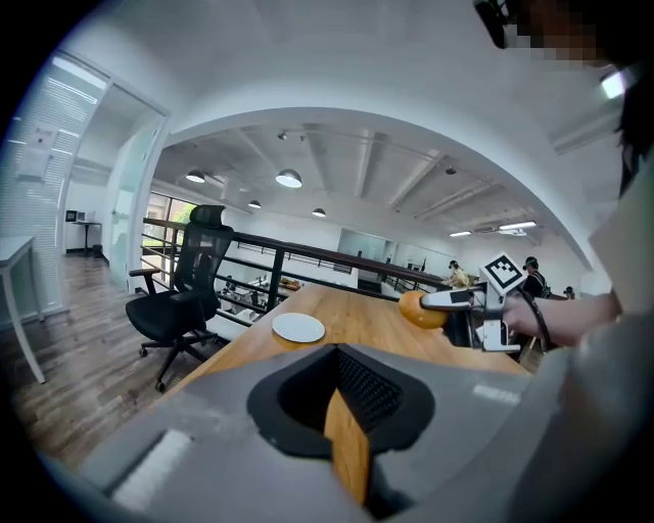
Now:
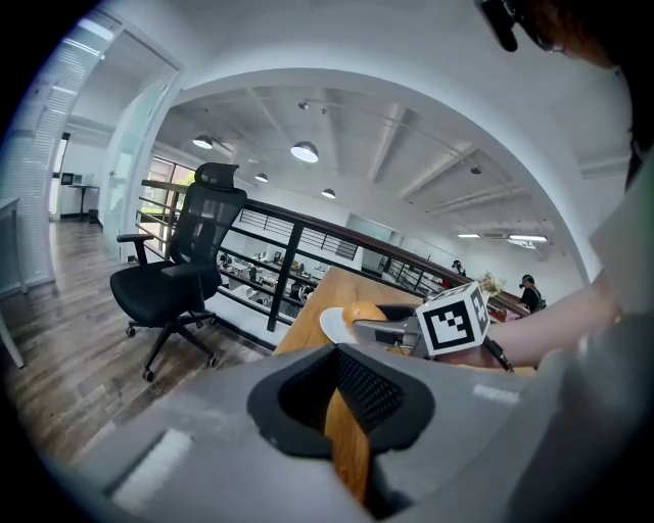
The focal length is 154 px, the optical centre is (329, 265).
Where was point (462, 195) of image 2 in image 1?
[446, 196]
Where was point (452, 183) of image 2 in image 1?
[434, 186]
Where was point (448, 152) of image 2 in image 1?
[423, 158]
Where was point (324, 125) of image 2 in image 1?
[305, 150]
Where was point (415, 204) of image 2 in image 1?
[403, 212]
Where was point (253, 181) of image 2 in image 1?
[248, 208]
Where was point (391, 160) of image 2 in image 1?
[373, 174]
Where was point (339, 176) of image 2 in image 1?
[327, 195]
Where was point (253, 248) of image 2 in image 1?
[253, 274]
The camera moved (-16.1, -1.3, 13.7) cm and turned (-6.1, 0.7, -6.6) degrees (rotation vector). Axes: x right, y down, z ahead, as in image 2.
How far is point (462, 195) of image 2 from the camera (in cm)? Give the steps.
In image 1: (446, 196)
Lens distortion: too large to triangulate
Depth by eye ~ 353.7 cm
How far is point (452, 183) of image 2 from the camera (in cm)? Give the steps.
In image 1: (434, 186)
Lens distortion: too large to triangulate
Depth by eye ~ 329.6 cm
